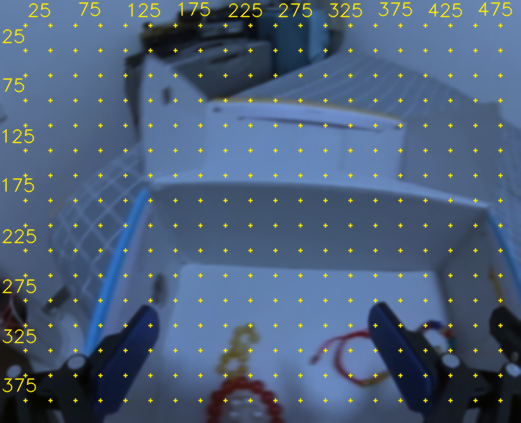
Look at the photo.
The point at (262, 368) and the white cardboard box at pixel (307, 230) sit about 13.6 centimetres from each other.
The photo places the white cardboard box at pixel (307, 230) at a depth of 23.6 centimetres.
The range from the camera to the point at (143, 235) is 18.9 centimetres.
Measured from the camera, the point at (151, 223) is 20.4 centimetres away.
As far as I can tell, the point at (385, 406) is 17.2 centimetres from the camera.
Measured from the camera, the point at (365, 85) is 78.8 centimetres away.
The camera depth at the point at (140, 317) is 9.0 centimetres.
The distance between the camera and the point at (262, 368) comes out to 20.7 centimetres.
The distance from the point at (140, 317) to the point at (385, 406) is 23.3 centimetres.
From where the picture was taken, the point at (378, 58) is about 97.3 centimetres away.
